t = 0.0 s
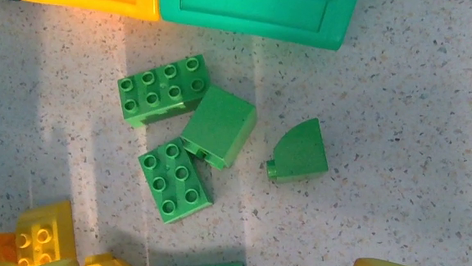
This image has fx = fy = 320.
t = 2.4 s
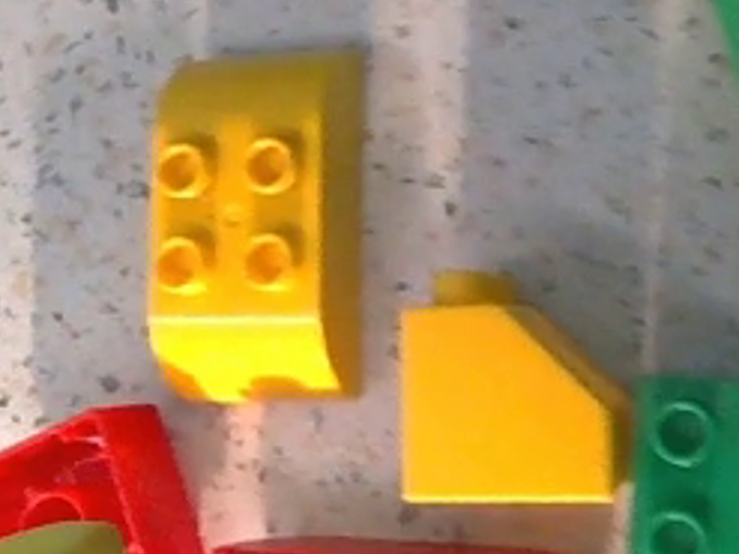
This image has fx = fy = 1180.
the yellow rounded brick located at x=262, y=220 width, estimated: 3.5 cm
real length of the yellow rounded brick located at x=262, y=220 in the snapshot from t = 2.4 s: 6.1 cm
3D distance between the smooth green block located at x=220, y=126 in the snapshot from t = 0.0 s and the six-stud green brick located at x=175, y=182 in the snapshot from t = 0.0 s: 4.6 cm
